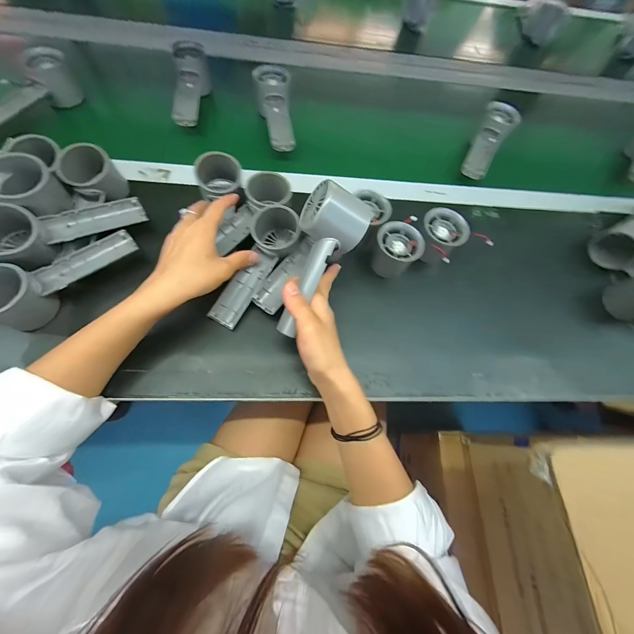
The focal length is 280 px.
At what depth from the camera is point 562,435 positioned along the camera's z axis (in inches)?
16.65

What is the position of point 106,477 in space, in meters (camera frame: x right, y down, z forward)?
(-0.451, 0.345, 0.601)

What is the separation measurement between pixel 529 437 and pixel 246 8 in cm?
131.4

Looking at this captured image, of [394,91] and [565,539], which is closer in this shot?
[565,539]

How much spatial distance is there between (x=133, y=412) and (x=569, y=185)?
1.123 m

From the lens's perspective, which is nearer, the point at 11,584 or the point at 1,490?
the point at 11,584

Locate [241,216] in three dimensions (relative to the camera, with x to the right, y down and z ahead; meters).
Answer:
(-0.097, -0.130, 0.362)

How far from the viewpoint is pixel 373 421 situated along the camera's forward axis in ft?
0.905

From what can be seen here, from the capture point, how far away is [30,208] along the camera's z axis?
0.979ft

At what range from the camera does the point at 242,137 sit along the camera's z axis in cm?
59.8

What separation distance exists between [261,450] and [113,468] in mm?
407

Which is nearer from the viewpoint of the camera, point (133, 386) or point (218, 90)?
point (133, 386)

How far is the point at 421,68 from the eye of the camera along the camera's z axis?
0.646 metres

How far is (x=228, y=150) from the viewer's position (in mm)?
598

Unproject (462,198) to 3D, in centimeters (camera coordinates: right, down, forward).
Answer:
(23.8, -19.2, 45.7)

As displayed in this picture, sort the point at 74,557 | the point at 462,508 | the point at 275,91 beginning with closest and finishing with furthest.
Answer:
the point at 74,557 < the point at 275,91 < the point at 462,508

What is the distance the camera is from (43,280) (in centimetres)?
30.7

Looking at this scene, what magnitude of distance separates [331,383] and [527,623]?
54.7cm

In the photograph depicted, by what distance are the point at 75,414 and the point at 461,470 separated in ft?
2.246

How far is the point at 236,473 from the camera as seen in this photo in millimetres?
398

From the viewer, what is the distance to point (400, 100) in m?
0.687

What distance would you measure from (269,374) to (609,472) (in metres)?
0.442

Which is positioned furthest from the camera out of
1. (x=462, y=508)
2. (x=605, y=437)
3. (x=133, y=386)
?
(x=462, y=508)
